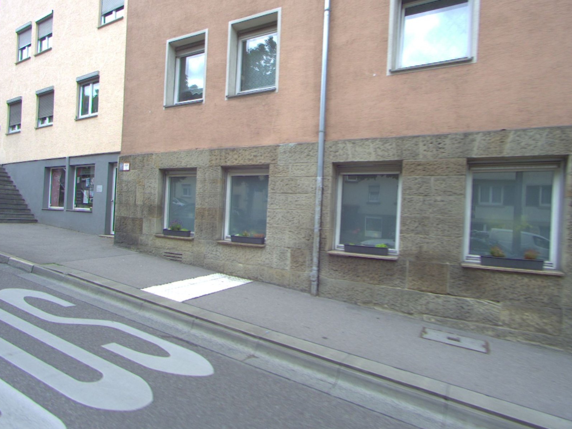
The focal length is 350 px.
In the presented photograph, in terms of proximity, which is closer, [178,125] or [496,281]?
[496,281]

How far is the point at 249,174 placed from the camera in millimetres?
7459

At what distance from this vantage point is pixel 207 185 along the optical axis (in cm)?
763

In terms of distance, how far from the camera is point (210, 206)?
298 inches

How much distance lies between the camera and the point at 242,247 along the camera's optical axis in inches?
282

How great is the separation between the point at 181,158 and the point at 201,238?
187cm

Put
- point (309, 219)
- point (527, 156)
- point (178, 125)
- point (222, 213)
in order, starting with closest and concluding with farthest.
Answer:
point (527, 156)
point (309, 219)
point (222, 213)
point (178, 125)

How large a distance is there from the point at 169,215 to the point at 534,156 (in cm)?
725

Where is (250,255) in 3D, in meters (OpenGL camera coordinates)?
(-0.72, -0.79, -7.06)

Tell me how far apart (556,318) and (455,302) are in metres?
1.20

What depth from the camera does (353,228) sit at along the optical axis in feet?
21.4

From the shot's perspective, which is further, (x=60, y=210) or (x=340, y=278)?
(x=60, y=210)

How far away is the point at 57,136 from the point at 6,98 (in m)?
4.87

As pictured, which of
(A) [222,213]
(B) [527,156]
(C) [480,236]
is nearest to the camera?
(B) [527,156]

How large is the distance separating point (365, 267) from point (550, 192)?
2.84 meters

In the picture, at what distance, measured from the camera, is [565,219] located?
16.5 ft

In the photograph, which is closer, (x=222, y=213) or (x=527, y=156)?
(x=527, y=156)

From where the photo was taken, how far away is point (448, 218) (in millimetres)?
5467

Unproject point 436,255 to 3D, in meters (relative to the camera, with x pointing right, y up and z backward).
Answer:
(2.32, -0.60, -5.54)

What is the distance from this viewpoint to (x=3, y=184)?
544 inches

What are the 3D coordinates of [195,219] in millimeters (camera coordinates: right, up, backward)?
(-2047, -111, -7828)

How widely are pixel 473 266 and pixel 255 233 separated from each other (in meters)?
4.02

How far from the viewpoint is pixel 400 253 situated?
19.1 ft
